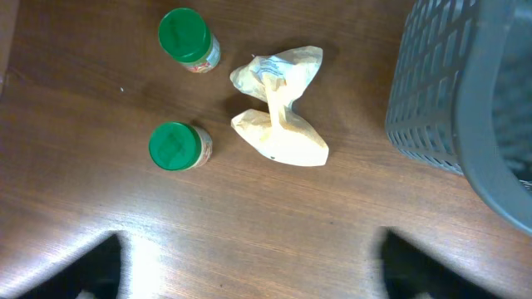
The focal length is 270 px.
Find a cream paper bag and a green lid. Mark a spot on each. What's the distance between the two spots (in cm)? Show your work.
Cream paper bag: pixel (274, 79), depth ~ 36.4 cm
Green lid: pixel (185, 37), depth ~ 35.4 cm
Gap across the image ~ 12.8 cm
Depth gap = 36.4 - 35.4 = 1.0 cm
Total distance = sqrt(gap across the image**2 + depth gap**2) = sqrt(12.8**2 + 1.0**2) = 12.8 cm
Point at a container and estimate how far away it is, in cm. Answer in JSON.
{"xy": [459, 115], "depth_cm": 13.6}
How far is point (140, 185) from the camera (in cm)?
44.7
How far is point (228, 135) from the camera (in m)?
0.434
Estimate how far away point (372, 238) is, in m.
0.414
